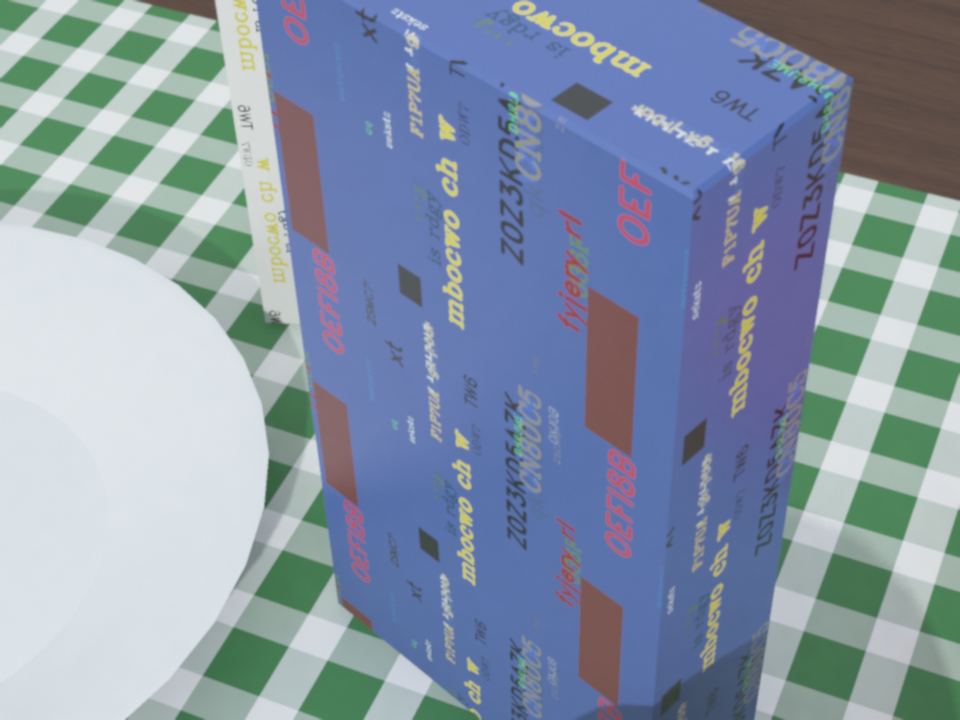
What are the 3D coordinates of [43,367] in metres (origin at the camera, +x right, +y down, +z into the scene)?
(-0.112, 0.002, 0.459)

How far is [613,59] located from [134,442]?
215 millimetres

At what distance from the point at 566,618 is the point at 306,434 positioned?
134 mm

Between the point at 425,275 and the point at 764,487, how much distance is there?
2.79 inches

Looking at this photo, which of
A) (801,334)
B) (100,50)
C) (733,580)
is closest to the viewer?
(801,334)

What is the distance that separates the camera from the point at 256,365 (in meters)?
0.468

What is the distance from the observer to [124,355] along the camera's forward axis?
0.453 m

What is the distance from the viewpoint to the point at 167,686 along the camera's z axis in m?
0.399

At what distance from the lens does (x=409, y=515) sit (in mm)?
360

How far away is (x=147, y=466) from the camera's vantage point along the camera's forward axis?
433 millimetres

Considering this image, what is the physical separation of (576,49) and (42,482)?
22.4 cm

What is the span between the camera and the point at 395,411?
339mm

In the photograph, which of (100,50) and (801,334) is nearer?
(801,334)

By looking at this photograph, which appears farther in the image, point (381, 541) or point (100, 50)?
point (100, 50)

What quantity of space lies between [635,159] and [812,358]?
23.0 centimetres

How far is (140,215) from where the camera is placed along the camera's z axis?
511 mm

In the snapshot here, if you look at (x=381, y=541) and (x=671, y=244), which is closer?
(x=671, y=244)

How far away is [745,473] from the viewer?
0.305m

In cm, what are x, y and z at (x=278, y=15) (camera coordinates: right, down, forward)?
(-3.3, -5.6, 29.2)

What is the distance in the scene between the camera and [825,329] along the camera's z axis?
1.550 feet

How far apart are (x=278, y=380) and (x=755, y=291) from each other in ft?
0.708

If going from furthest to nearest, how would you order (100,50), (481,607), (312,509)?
1. (100,50)
2. (312,509)
3. (481,607)

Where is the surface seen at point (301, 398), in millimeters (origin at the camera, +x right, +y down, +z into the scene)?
(-46, 10, 460)
